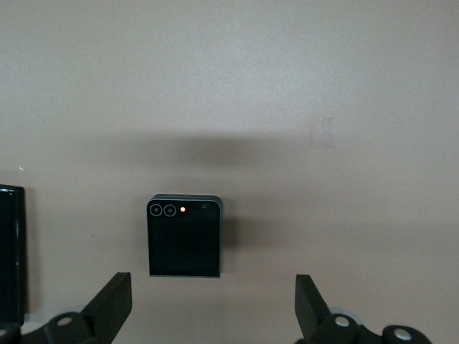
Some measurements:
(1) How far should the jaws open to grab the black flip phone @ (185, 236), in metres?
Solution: 0.071
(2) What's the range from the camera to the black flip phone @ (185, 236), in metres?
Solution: 0.270
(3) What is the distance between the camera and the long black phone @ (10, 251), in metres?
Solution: 0.279
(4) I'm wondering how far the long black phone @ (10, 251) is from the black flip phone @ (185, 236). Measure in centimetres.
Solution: 18.0
